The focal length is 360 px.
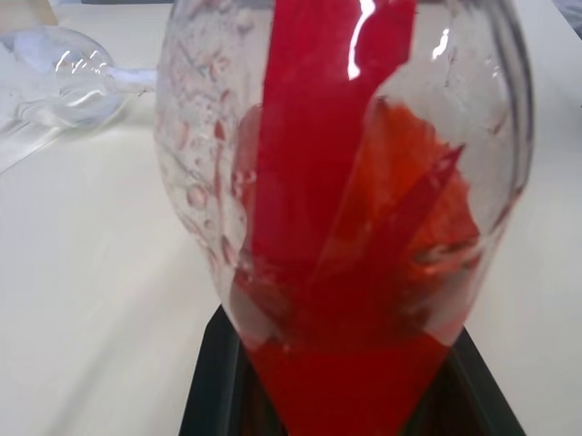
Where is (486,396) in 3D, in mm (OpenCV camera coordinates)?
(33, 30, 59)

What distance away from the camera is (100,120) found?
264 mm

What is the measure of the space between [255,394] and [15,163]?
27.2cm

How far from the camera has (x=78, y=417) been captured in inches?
5.24

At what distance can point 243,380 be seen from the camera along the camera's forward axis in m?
0.060

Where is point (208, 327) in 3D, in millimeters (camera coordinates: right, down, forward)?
(-16, 21, 69)

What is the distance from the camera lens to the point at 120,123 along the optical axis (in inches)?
10.49

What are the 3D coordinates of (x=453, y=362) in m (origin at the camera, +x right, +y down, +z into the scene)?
(0.029, 0.026, 0.064)

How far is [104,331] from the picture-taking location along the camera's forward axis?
0.157 meters

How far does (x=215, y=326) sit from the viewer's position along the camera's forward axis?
2.71 inches

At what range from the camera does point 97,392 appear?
5.47 inches

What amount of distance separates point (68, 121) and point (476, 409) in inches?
11.17

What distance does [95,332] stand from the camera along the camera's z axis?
6.17 inches

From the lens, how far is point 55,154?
250 millimetres

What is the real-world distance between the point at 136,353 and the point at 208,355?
0.104m
